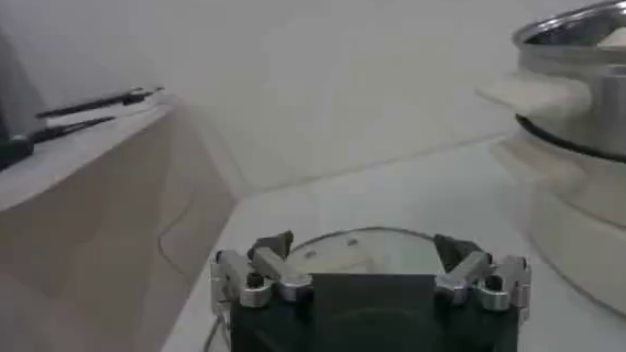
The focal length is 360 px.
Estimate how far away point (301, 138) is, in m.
0.661
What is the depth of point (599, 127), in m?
0.244
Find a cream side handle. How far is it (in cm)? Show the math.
Location: (538, 95)
Edges: (476, 88), (590, 103)
Size in the image = √((590 − 476)² + (103 − 88)²) = 115 px
Real size ≈ 8.8 cm
Distance from the camera = focal length × real size / size in the image = 360 × 8.8 / 115 = 27.5 cm
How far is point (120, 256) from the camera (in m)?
0.728
